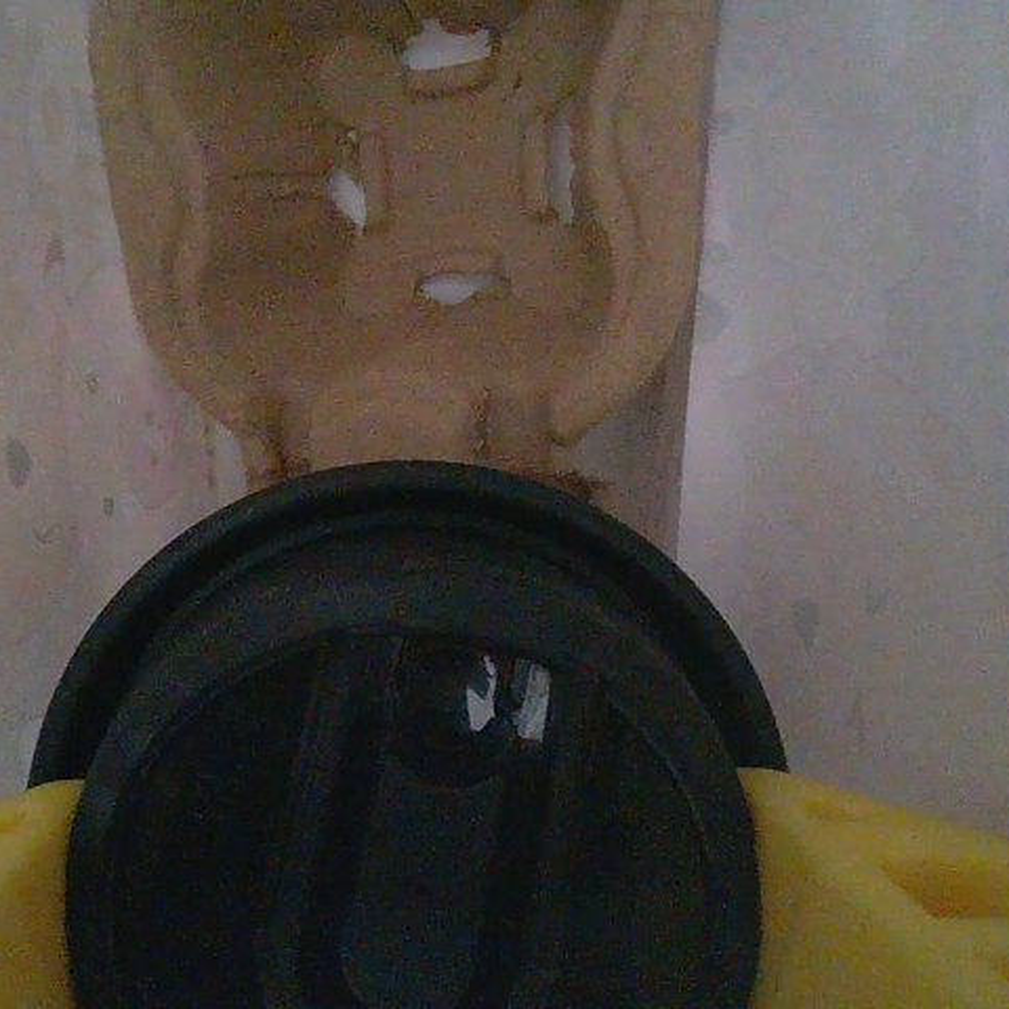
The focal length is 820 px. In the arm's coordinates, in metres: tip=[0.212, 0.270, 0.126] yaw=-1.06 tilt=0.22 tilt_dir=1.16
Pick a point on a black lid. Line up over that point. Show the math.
Black lid: at (408, 730)
Where the gripper would land: (413, 816)
Gap right in the image ≈ 0.001 m
Gap up in the image ≈ 0.018 m
Image right, in the arm's axes = (cos(yaw), sin(yaw)) = (cos(-1.06), sin(-1.06)) = (0.489, -0.872)
Image up, in the arm's axes = (-sin(yaw), cos(yaw)) = (0.872, 0.489)
Move = gap right · image right + gap up · image up = 0.001 · (0.489, -0.872) + 0.018 · (0.872, 0.489) = (0.016, 0.008) m
New position = tip + move = (0.212, 0.270) + (0.016, 0.008) = (0.228, 0.278) m
Distance to move = √(0.016² + 0.008²) = 0.018 m
Lined up before the move (within 0.02 m)? 0.018 < 0.02, so yes
